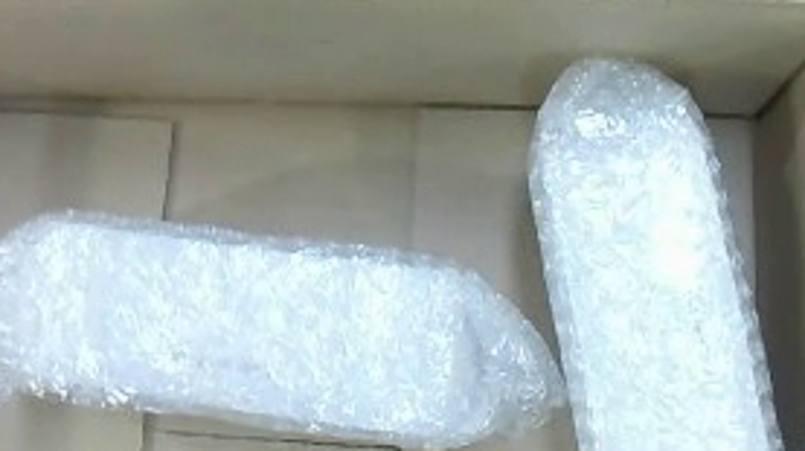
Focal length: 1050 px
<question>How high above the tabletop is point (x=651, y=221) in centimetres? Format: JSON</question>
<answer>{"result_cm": 8.1}</answer>
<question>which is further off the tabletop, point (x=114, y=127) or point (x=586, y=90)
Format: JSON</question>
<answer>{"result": "point (x=586, y=90)"}</answer>
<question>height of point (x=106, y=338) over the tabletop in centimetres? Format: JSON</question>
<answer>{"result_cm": 8.2}</answer>
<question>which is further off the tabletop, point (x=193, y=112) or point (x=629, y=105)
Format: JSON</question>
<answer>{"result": "point (x=629, y=105)"}</answer>
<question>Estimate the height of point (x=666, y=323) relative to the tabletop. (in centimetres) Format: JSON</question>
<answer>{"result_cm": 8.2}</answer>
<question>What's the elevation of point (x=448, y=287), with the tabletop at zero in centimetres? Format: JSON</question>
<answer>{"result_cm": 8.0}</answer>
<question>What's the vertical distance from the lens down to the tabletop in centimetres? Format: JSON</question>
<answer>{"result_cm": 37.2}</answer>
